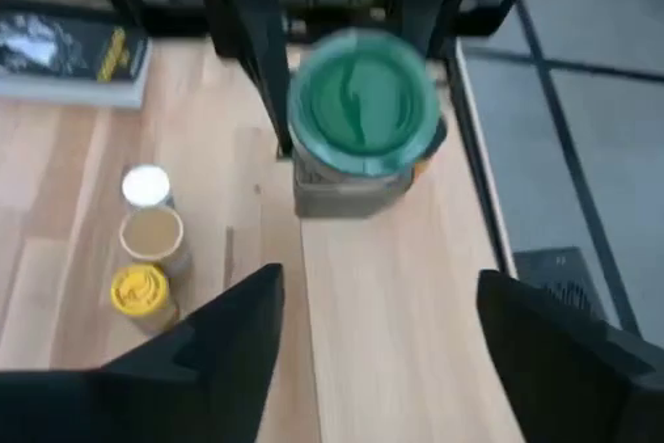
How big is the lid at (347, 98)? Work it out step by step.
True span: about 4.4 cm
Opposite edges: (290, 89), (438, 114)
Span in the image = sqrt((438 - 290)^2 + (114 - 89)^2) = 150 px
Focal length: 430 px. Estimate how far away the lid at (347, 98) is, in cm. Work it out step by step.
Depth = focal length * true span / span in the image = 430 * 4.4 / 150 = 12.6 cm
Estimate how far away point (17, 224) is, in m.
0.490
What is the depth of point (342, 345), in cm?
36.6
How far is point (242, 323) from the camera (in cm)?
7.3
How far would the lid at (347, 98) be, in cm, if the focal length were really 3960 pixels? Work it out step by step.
Depth = focal length * true span / span in the image = 3960 * 4.4 / 150 = 116.2 cm
